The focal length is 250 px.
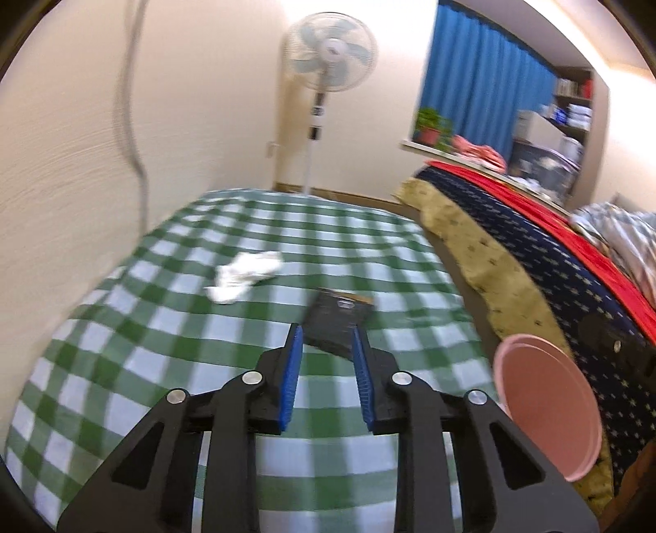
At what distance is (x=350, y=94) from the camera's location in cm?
120.6

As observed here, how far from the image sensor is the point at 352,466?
0.135 meters

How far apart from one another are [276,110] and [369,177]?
27.89 inches

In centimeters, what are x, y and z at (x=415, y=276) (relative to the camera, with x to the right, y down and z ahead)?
(12.4, 1.2, 34.8)

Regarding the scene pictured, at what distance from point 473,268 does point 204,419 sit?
68.0 cm

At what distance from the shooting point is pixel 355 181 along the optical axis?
1511mm

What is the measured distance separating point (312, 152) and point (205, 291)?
1.146 metres

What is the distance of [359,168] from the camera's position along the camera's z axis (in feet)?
4.803

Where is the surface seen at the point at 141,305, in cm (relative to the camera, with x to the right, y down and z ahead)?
(-19.2, 3.8, 20.5)

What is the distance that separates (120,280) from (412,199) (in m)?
1.103

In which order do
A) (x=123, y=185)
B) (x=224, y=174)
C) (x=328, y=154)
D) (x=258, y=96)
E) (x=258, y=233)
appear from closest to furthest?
(x=123, y=185), (x=258, y=233), (x=224, y=174), (x=258, y=96), (x=328, y=154)

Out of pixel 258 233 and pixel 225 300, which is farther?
pixel 258 233

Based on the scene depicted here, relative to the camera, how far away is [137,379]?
0.143m

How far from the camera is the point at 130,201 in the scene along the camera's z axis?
263mm

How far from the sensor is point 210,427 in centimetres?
6.2

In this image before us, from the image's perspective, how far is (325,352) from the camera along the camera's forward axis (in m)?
0.224

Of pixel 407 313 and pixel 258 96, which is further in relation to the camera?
pixel 258 96

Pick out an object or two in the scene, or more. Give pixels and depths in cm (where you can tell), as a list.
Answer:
- crumpled white tissue (245,274): 27.3 cm
- standing fan (330,53): 81.4 cm
- flat black packet (340,311): 26.3 cm
- pink bin (550,405)
